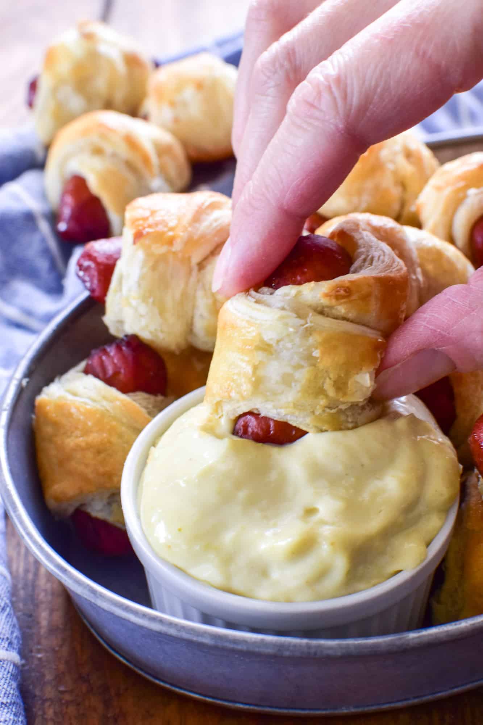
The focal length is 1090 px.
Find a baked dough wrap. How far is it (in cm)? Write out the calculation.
Pixel: (310, 342)
Edges: (216, 416), (403, 264)
Apparent span = √((403 - 216)² + (416 - 264)²) = 241 px
True span ≈ 4.9 cm
Distance from the camera = focal length · true span / apparent span = 1090 · 4.9 / 241 = 22.2 cm
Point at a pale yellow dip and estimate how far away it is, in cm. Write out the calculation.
Pixel: (298, 504)
Edges: (141, 517), (457, 491)
Apparent span = √((457 - 141)² + (517 - 491)²) = 317 px
True span ≈ 6.5 cm
Distance from the camera = focal length · true span / apparent span = 1090 · 6.5 / 317 = 22.4 cm
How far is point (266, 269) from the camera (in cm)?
23.1
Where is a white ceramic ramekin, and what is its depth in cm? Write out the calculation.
Pixel: (263, 614)
Edges: (124, 515), (417, 625)
Apparent span = √((417 - 124)² + (625 - 515)²) = 313 px
True span ≈ 6.3 cm
Distance from the camera = focal length · true span / apparent span = 1090 · 6.3 / 313 = 21.9 cm
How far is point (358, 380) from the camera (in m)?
0.223
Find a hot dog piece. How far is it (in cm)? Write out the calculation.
Pixel: (295, 272)
Edges: (260, 441), (318, 235)
Apparent span = √((318 - 260)² + (441 - 235)²) = 214 px
True span ≈ 4.5 cm
Distance from the camera = focal length · true span / apparent span = 1090 · 4.5 / 214 = 22.9 cm
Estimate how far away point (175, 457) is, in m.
0.233
